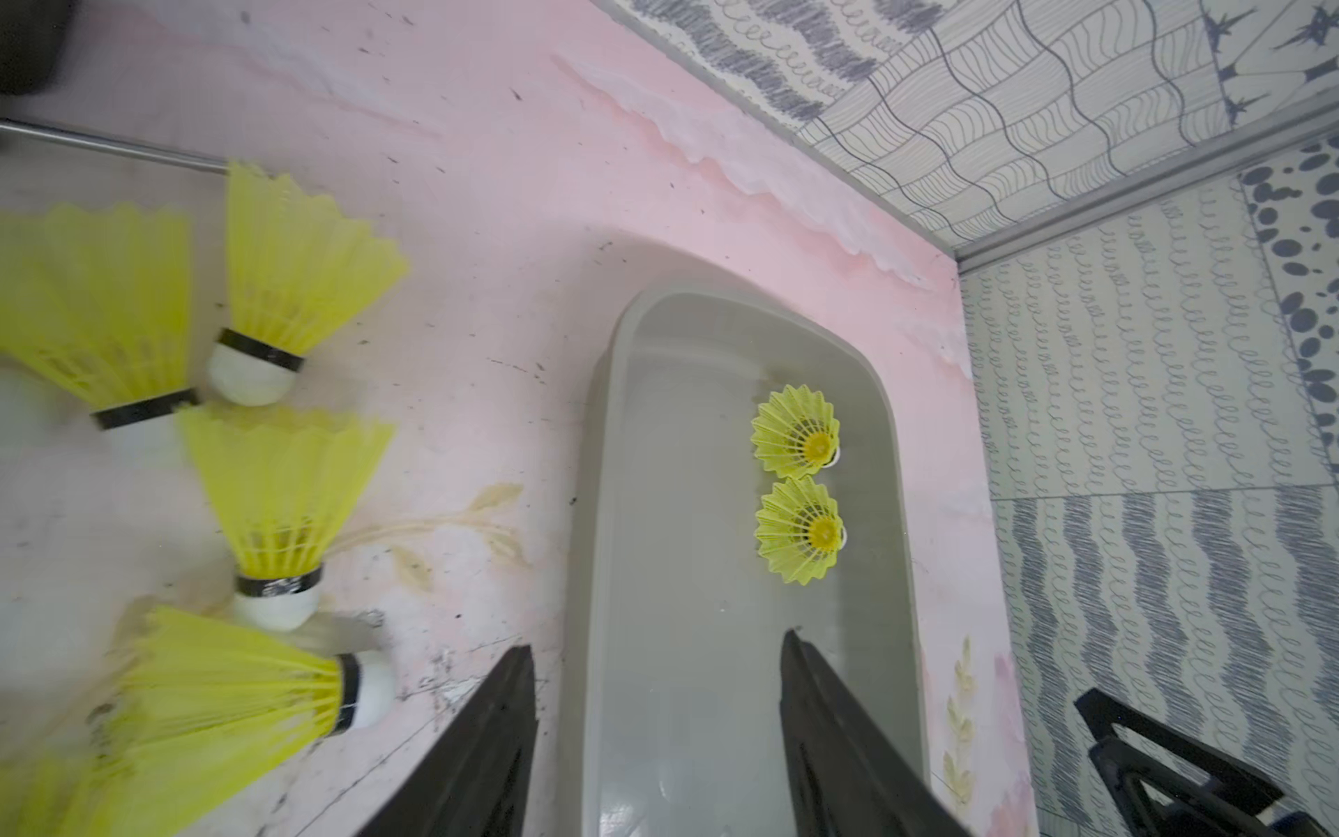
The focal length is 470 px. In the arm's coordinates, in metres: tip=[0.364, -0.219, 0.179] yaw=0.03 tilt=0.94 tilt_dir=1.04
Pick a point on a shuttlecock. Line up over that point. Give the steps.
Shuttlecock: at (286, 466)
Going straight down, the gripper lands at: (456, 607)
Gap right in the picture: about -0.072 m
Gap up in the picture: about 0.050 m
Picture right, in the arm's axes = (cos(yaw), sin(yaw)) = (cos(0.03), sin(0.03)) = (1.000, 0.030)
Picture up, in the arm's axes = (-sin(yaw), cos(yaw)) = (-0.030, 1.000)
Move = gap right * picture right + gap up * picture up = -0.072 * (1.000, 0.030) + 0.050 * (-0.030, 1.000) = (-0.073, 0.048) m
New position = tip + move = (0.364, -0.219) + (-0.073, 0.048) = (0.291, -0.171) m
Distance to move = sqrt((-0.073)^2 + 0.048^2) = 0.087 m
Lined up to begin with (within 0.02 m)? 0.087 >= 0.02, so no
